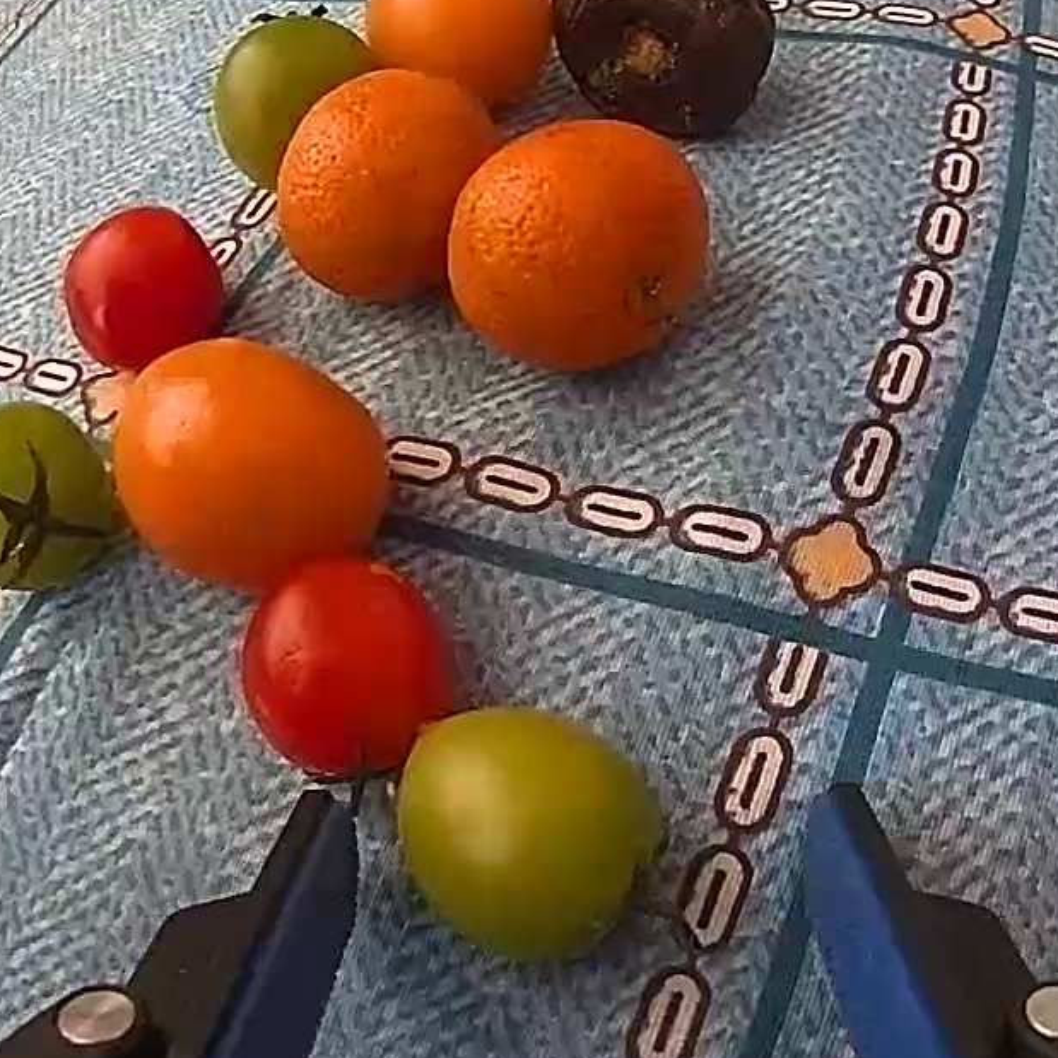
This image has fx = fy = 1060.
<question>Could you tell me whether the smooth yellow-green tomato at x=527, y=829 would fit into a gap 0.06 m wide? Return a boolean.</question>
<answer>True</answer>
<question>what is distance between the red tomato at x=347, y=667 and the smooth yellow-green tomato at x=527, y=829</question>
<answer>About 0.031 m.</answer>
